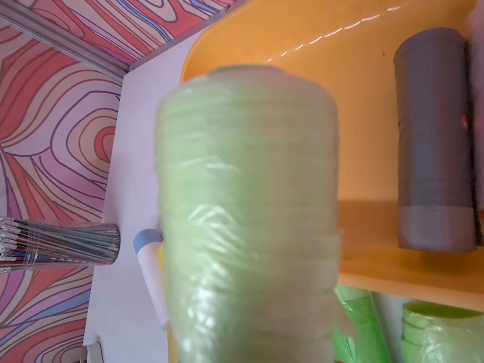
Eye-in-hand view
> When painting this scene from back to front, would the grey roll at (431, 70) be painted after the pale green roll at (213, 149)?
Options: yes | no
no
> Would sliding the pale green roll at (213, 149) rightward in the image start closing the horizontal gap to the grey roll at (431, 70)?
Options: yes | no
yes
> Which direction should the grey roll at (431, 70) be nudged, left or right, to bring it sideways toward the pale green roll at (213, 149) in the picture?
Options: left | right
left
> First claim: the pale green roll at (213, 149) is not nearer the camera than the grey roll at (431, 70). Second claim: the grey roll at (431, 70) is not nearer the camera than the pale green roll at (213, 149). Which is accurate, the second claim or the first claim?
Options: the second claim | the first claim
the second claim
